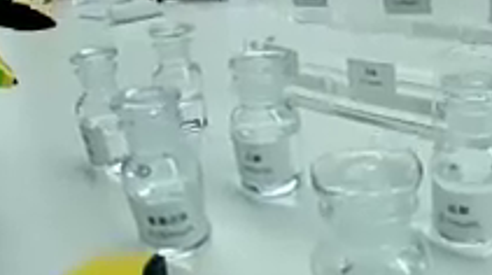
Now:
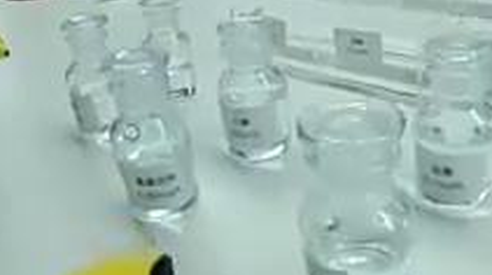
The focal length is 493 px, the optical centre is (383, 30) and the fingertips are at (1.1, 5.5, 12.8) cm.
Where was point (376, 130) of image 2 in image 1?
[392, 180]
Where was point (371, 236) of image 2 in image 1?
out of view
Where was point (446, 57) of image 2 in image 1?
[463, 96]
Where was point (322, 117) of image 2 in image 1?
[337, 166]
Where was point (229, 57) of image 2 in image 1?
[241, 92]
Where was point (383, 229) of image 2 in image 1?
[400, 274]
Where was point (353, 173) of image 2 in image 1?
[368, 225]
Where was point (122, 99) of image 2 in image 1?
[132, 136]
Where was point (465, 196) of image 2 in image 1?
[480, 235]
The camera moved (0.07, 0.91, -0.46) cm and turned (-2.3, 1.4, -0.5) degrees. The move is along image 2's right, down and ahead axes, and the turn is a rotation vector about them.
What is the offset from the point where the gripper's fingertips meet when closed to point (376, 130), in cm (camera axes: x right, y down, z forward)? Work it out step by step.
In image 1: (392, 180)
Lens distortion: too large to triangulate
Estimated depth ≈ 16.3 cm
Right of the camera = (x - centre x) × depth / focal length = (376 - 383) × 16.3 / 493 = -0.2 cm
Down from the camera = (y - centre y) × depth / focal length = (130 - 30) × 16.3 / 493 = 3.3 cm
From the fingertips = (right, down, depth) - fingertips = (-0.2, 3.3, 16.3) - (1.1, 5.5, 12.8) = (-1.3, -2.2, 3.5) cm
Between the fingers? no
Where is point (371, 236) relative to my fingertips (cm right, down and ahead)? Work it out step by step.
In image 1: out of view, so can't triangulate
Estimated depth ≈ 16.9 cm
Right of the camera ≈ -0.4 cm
Down from the camera ≈ 7.5 cm
From the fingertips = (right, down, depth) - fingertips = (-0.4, 7.5, 16.9) - (1.1, 5.5, 12.8) = (-1.5, 2.0, 4.1) cm
Between the fingers? no
